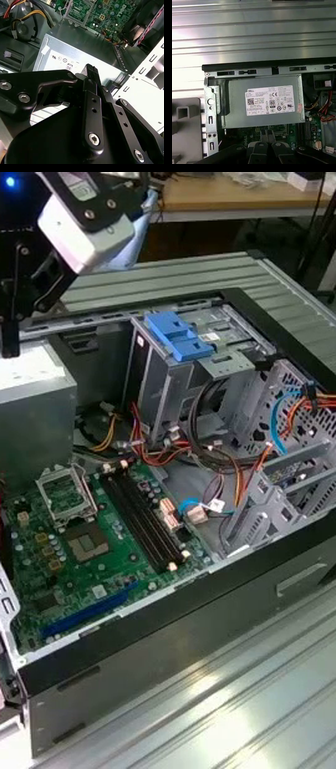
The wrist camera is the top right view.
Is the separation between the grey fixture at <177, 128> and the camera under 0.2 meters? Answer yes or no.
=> No
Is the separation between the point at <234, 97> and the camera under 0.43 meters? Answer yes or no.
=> Yes
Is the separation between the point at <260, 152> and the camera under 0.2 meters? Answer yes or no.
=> Yes
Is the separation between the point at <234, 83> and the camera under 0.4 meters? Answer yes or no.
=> Yes
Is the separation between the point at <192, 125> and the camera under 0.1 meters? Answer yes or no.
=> No
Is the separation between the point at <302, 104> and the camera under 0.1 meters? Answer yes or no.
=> No
